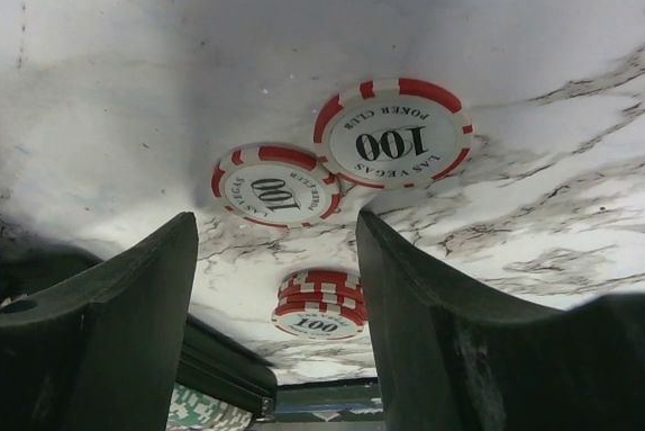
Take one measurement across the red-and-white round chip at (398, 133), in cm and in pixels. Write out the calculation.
Physical size ≈ 4.0 cm
Edges: (314, 133), (471, 133)
Size in pixels = 471 - 314 = 157 px
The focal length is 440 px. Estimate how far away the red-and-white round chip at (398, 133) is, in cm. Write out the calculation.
Depth = focal length · physical size / size in pixels = 440 · 4.0 / 157 = 11.2 cm
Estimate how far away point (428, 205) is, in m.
0.139
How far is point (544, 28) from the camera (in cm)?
8.6
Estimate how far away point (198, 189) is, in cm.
14.5
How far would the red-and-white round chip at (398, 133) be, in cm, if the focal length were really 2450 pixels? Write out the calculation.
Depth = focal length · physical size / size in pixels = 2450 · 4.0 / 157 = 62.4 cm
